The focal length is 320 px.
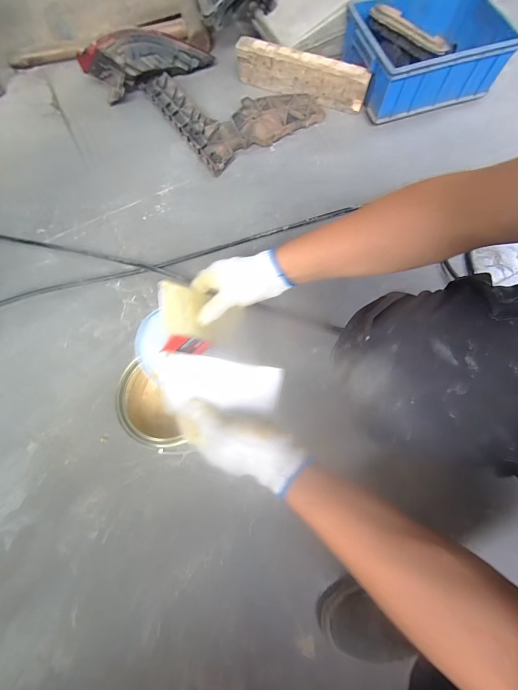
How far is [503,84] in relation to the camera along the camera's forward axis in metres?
0.88

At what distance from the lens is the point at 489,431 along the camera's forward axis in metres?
0.26

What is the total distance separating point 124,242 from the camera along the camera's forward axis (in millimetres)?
764

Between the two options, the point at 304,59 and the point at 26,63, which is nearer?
the point at 304,59

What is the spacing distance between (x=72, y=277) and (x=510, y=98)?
1.27m

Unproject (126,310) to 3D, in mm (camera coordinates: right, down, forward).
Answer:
(-297, -77, 710)

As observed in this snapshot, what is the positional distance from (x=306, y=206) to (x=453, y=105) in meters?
0.52

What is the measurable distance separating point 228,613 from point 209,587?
0.173ft

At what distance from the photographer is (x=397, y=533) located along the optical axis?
27.9cm

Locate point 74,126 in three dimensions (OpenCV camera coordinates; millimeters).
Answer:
(-529, -627, 907)

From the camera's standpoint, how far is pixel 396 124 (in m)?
0.87

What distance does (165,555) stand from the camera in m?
0.56

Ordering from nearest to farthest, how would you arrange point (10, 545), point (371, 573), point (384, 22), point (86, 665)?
point (371, 573)
point (86, 665)
point (10, 545)
point (384, 22)

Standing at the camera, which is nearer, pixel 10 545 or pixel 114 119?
pixel 10 545

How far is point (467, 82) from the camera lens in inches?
31.99

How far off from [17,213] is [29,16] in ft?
2.49

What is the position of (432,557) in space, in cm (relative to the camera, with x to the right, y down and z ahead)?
(14.2, 17.5, 25.9)

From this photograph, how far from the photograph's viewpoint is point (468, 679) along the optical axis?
0.22 metres

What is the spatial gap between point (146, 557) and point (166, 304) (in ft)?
1.50

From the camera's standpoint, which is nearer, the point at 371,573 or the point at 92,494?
the point at 371,573

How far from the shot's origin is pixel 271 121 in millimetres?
848

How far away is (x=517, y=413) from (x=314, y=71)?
0.98m

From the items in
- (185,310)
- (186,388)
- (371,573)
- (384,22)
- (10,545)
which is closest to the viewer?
(371,573)
